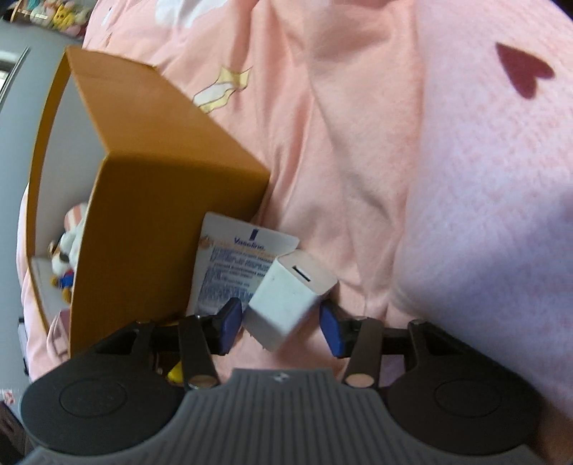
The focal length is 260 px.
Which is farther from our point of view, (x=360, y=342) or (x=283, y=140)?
(x=283, y=140)

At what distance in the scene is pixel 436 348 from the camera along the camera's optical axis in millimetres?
74

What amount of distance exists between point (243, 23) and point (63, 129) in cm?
22.2

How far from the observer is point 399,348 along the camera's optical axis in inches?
3.22

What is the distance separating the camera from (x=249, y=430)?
1.62 inches

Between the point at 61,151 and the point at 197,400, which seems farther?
the point at 61,151

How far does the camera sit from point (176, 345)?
82 mm

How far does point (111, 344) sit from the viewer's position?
68mm

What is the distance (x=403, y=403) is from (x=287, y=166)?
0.463 ft

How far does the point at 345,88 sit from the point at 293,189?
0.218 ft

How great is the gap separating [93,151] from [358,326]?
344mm

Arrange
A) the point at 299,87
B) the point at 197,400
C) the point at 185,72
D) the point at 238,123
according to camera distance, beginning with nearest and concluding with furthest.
the point at 197,400 → the point at 299,87 → the point at 238,123 → the point at 185,72

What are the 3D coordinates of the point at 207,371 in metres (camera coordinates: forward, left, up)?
(0.060, 0.019, -0.033)

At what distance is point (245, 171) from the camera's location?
5.94 inches

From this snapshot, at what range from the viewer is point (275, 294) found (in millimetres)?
128

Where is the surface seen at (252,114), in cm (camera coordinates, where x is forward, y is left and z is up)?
(17.9, 2.1, 9.1)

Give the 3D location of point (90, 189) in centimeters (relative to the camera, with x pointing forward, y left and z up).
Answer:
(29.8, 26.5, 7.2)

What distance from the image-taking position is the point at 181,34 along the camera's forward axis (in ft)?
0.751

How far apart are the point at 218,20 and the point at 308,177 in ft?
0.651

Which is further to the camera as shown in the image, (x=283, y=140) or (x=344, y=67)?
(x=283, y=140)

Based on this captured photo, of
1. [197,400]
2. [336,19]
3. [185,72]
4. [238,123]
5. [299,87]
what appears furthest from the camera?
[185,72]

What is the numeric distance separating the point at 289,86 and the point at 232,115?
52 millimetres

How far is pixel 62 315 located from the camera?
217 mm
